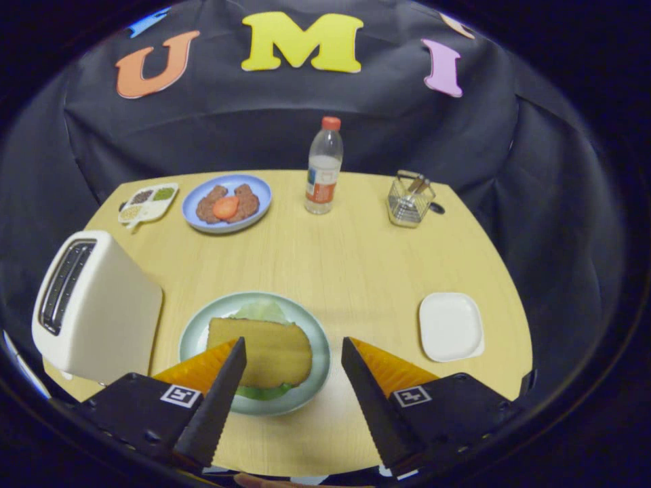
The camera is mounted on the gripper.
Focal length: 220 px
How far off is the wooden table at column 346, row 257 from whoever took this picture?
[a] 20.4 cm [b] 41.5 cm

b

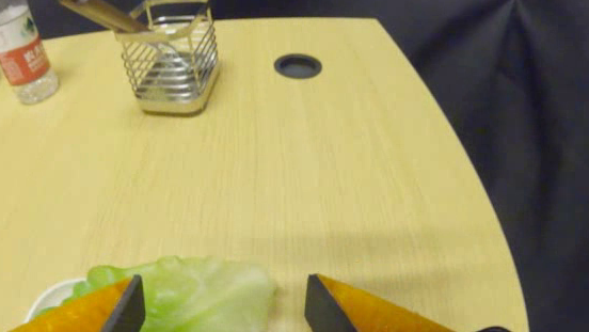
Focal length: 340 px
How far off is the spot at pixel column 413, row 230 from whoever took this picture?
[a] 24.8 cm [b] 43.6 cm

a

